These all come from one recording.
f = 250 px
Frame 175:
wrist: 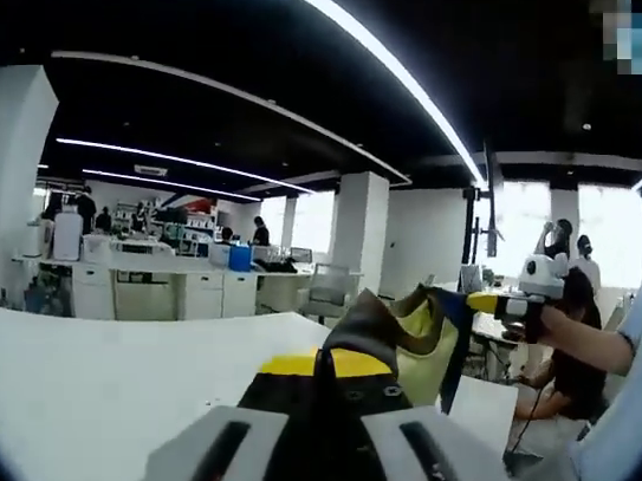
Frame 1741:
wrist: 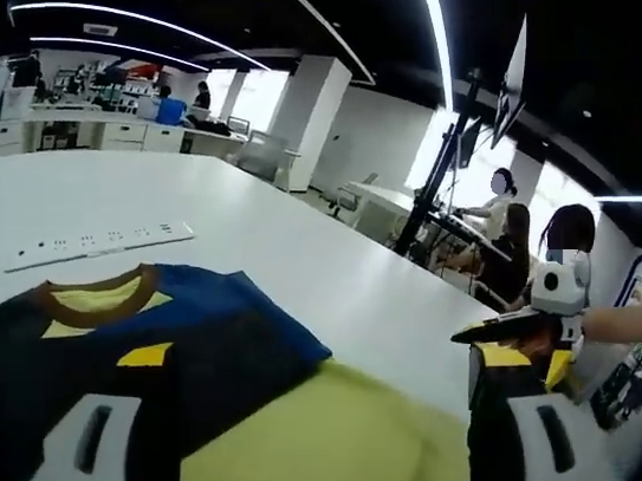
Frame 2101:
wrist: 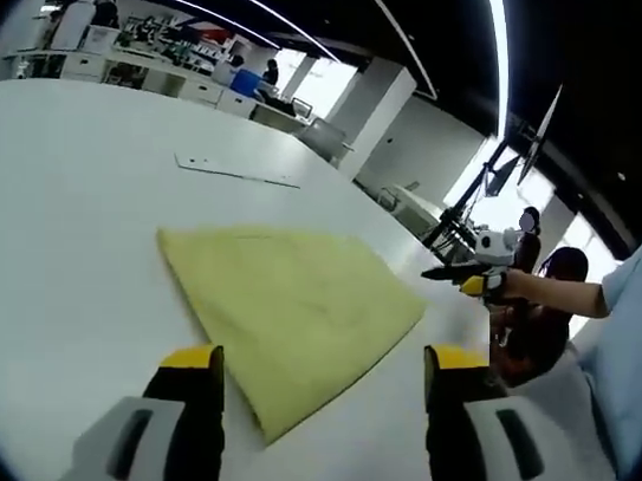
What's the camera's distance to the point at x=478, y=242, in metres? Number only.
0.42

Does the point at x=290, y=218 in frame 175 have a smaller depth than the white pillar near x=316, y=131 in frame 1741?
nope

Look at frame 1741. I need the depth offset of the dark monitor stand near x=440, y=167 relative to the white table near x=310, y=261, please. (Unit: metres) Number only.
0.37

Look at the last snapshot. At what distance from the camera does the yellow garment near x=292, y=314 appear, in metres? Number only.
0.23

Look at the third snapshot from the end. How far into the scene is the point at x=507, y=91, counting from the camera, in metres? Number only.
1.75

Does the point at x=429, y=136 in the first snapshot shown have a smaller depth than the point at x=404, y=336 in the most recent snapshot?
nope

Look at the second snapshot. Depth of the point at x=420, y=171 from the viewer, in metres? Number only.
4.34

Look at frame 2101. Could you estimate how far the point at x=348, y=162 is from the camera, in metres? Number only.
4.51

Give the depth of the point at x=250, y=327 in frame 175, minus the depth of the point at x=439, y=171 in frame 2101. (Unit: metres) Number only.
-3.46

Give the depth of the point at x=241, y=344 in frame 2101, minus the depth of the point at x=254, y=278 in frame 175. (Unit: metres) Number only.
-2.44

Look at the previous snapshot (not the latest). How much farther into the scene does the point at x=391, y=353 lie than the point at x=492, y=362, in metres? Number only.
0.19

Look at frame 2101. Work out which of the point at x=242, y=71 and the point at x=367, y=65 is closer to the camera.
point at x=242, y=71

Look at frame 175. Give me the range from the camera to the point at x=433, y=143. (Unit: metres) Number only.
3.48

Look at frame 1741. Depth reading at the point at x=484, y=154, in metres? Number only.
3.73

